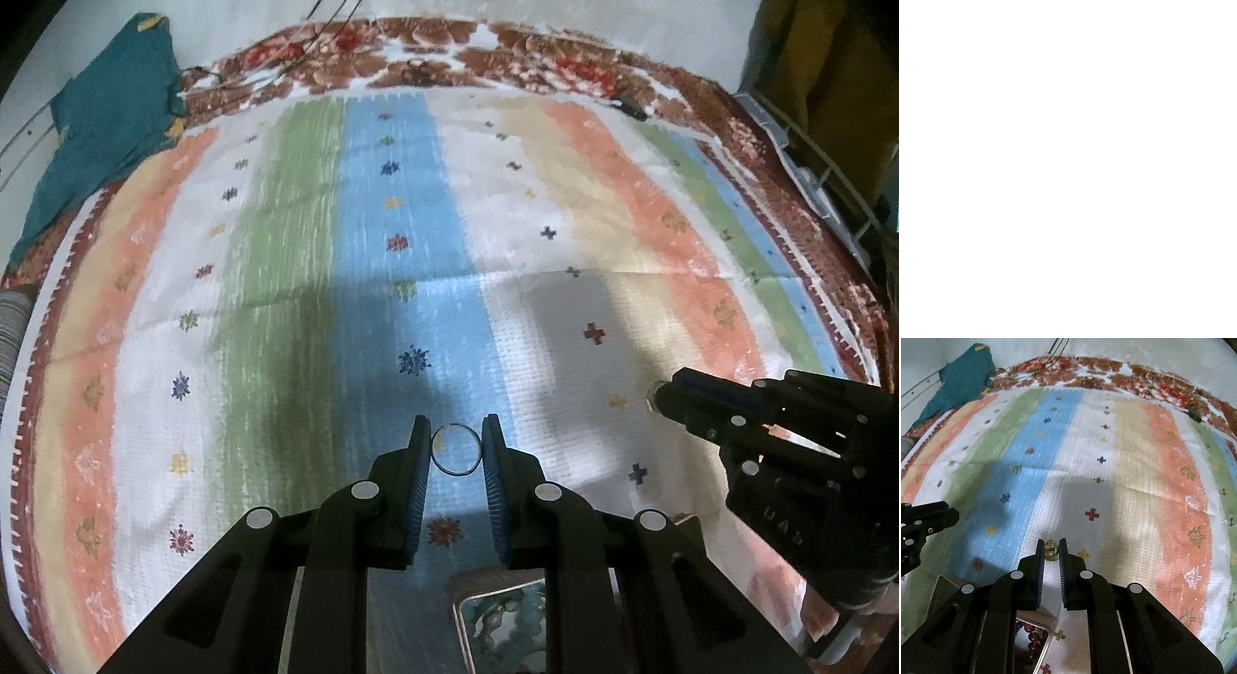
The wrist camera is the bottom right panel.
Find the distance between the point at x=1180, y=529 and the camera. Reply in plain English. The camera sees the point at x=1180, y=529 at a depth of 8.1 inches.
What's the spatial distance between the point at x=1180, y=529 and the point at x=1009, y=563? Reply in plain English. The segment joining the point at x=1180, y=529 and the point at x=1009, y=563 has a length of 10.4 inches.
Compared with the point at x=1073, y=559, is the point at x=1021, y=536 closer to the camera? No.
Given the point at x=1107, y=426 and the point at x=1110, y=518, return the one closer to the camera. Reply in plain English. Of the two, the point at x=1107, y=426 and the point at x=1110, y=518, the one nearest the camera is the point at x=1110, y=518.
